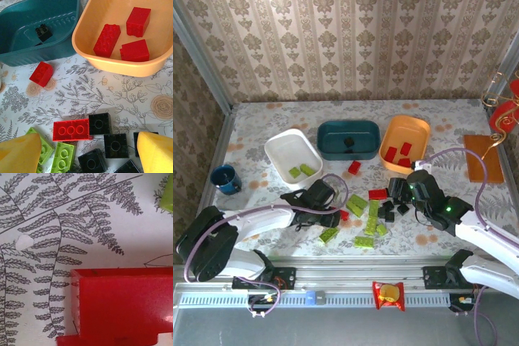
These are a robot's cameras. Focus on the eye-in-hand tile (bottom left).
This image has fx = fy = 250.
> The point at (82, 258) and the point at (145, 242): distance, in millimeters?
roughly 29 millimeters
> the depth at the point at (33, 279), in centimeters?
About 10.1 centimeters from the camera.
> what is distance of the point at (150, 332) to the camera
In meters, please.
0.077 meters, roughly.
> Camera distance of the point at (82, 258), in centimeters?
10.4 centimeters from the camera.
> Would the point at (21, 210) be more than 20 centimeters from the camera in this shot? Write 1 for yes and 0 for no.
0
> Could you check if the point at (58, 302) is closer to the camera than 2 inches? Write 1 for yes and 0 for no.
0
